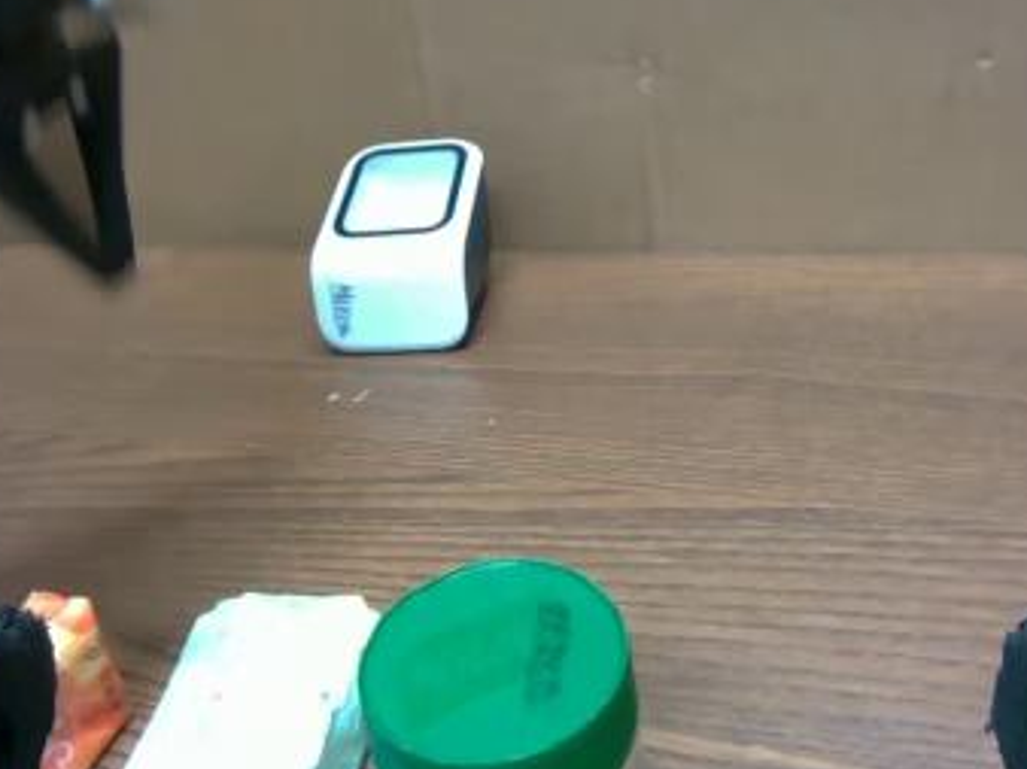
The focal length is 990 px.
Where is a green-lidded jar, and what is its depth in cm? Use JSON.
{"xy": [499, 697], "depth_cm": 22.3}
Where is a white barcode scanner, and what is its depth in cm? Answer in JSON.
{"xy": [399, 262], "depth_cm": 54.3}
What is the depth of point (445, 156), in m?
0.600
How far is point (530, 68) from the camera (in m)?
0.628
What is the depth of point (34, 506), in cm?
47.0
